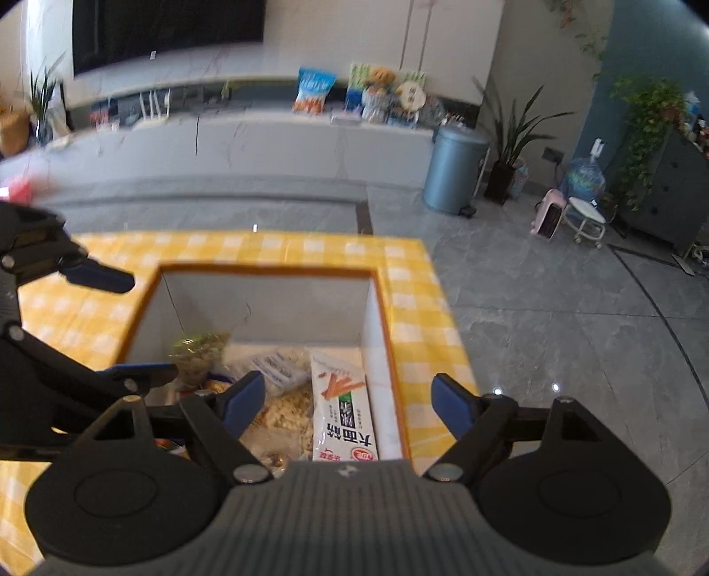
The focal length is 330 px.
whats closer to the camera pixel (x=130, y=123) or pixel (x=372, y=303)
Pixel (x=372, y=303).
What distance is there between pixel (x=514, y=274) and pixel (x=532, y=258)? Measure in m.
0.21m.
For this image, determine the depth of pixel (x=532, y=258). Measure in m.
1.32m.
distance from camera to pixel (x=514, y=274)? Measure in m.
1.21m.
